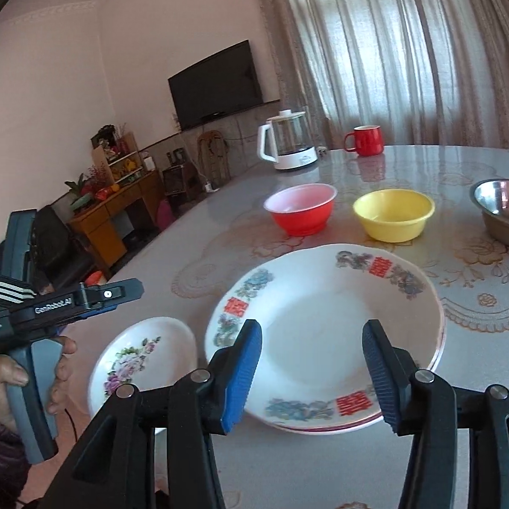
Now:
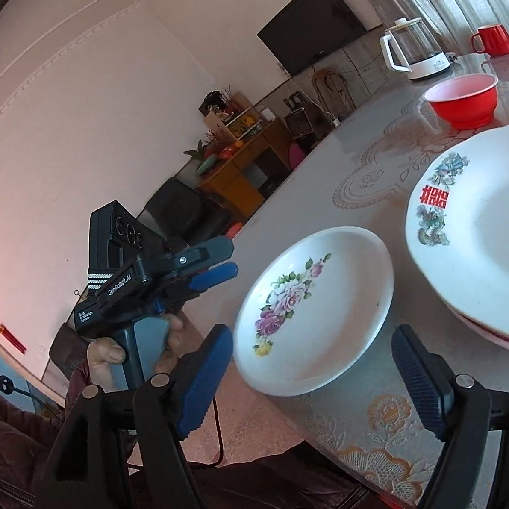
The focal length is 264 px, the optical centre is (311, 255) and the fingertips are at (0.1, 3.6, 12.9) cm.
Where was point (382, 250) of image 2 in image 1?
[192, 343]
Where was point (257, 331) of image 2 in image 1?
[106, 392]
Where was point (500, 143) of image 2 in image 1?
[306, 262]
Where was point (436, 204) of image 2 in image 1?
[236, 314]
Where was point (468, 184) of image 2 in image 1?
[268, 297]
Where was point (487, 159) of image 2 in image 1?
[291, 275]
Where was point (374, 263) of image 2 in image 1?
[187, 352]
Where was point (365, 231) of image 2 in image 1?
[184, 326]
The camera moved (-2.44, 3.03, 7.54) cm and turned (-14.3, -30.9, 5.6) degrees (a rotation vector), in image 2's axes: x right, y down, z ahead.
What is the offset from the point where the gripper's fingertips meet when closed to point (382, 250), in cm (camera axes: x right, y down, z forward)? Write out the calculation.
Same point in image 1: (192, 343)
Lens distortion: too large to triangulate
Estimated depth ≈ 18.2 cm
Right of the camera ≈ 5.1 cm
Down from the camera ≈ -0.3 cm
From the fingertips = (right, down, depth) - fingertips = (5.1, -0.3, 18.2) - (0.1, 3.6, 12.9) = (5.0, -3.9, 5.3) cm
Is that point where the fingertips would close? no
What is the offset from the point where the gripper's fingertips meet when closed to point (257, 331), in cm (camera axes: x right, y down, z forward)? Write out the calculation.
Same point in image 1: (106, 392)
Lens distortion: too large to triangulate
Estimated depth ≈ 23.5 cm
Right of the camera ≈ -5.0 cm
Down from the camera ≈ 7.1 cm
From the fingertips = (right, down, depth) - fingertips = (-5.0, 7.1, 23.5) - (0.1, 3.6, 12.9) = (-5.1, 3.5, 10.6) cm
Is that point where the fingertips would close? no
